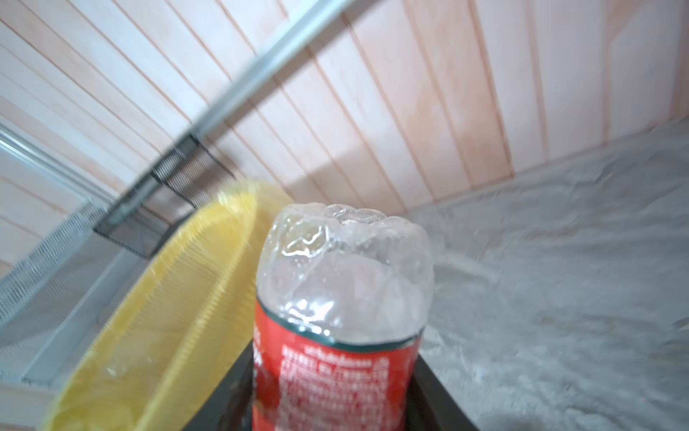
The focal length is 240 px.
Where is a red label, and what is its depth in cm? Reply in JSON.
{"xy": [326, 388], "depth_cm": 5.8}
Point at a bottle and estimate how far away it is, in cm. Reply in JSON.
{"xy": [336, 344], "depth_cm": 5.6}
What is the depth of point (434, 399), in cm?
6.3
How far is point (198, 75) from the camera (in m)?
0.43
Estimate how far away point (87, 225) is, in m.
0.59
